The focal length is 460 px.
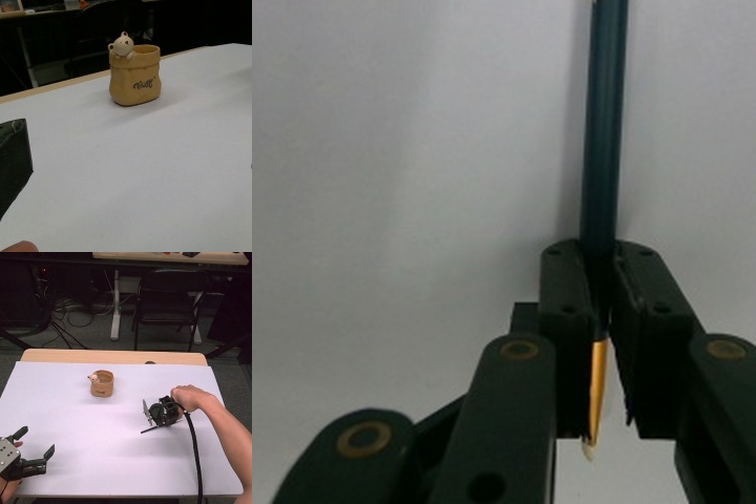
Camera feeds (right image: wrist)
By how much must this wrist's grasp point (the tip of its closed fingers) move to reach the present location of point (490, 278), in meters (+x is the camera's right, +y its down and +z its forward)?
(-0.025, 0.000, 0.002)

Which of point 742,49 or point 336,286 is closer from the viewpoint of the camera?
point 742,49

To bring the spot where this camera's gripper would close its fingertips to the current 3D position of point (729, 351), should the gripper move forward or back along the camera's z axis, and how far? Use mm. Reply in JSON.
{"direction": "back", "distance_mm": 44}

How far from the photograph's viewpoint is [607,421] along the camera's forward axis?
0.12 meters

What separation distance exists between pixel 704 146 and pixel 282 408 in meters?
0.13

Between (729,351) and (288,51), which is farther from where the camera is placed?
(288,51)

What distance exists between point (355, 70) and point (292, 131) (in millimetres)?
19

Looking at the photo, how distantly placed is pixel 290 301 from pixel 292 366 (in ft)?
0.07

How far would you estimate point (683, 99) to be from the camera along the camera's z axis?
0.293 ft

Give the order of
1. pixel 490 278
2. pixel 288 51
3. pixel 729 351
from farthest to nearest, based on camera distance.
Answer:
pixel 490 278, pixel 288 51, pixel 729 351

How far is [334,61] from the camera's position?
0.09 m

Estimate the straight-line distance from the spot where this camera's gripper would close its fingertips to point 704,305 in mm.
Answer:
31

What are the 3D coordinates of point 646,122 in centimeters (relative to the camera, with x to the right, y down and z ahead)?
(3.0, -2.7, 9.2)

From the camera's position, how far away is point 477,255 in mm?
109

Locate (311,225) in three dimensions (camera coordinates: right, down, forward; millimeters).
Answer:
(-43, -6, 108)

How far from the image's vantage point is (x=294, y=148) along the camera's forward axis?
0.326 ft

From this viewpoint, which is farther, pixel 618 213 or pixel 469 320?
pixel 469 320

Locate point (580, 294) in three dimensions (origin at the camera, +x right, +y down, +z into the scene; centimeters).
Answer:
(1.3, 0.7, 7.3)

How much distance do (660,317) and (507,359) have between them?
0.078ft

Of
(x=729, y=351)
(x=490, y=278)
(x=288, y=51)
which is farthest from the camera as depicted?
(x=490, y=278)

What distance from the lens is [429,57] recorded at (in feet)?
0.29

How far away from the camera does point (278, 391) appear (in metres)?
0.13

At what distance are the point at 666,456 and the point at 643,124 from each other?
107 millimetres

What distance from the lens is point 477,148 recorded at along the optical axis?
0.10 metres

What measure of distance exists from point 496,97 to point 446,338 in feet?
0.21

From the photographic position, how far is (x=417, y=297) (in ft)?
0.38

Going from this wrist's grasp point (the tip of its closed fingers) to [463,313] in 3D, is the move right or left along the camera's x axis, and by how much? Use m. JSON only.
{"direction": "left", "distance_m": 0.032}
